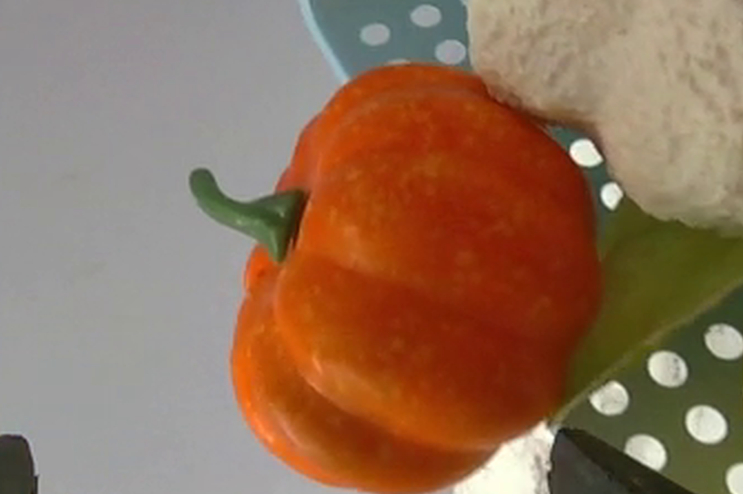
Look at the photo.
the orange pumpkin @ (422, 278) L/R: right
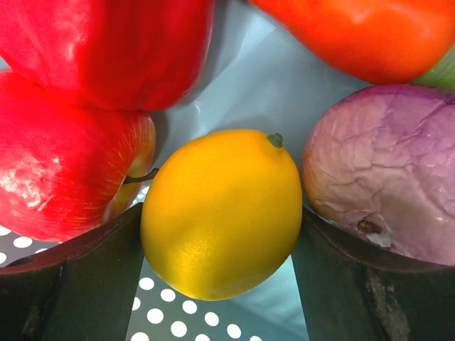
the red pepper @ (107, 42) L/R: left
